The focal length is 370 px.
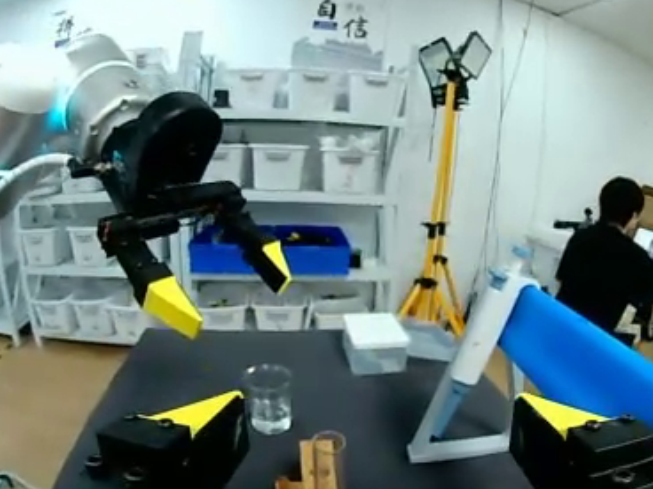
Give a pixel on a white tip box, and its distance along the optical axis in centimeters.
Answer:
(380,342), 63.5 centimeters

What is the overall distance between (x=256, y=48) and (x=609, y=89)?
2.958 m

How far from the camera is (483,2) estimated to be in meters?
2.212

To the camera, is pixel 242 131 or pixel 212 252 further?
pixel 242 131

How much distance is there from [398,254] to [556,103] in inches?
70.42

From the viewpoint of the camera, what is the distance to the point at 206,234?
85.38 inches

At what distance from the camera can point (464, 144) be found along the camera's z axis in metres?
2.434

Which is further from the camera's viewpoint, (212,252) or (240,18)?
(240,18)

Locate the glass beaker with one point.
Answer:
(268,399)

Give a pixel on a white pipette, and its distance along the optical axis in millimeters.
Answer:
(476, 342), 327 millimeters

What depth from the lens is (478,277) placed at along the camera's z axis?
103.82 inches

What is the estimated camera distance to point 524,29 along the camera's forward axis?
7.469 feet

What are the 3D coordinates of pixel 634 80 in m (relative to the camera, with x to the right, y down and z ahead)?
(2.843, -1.666, 2.418)

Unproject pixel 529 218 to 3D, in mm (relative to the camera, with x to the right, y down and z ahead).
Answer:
(1562, -219, 2598)

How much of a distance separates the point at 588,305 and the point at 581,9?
2484 mm

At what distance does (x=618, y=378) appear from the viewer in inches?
6.83

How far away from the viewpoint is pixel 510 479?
364 millimetres

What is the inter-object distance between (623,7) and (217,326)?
3.575 meters

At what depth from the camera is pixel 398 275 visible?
2.538m
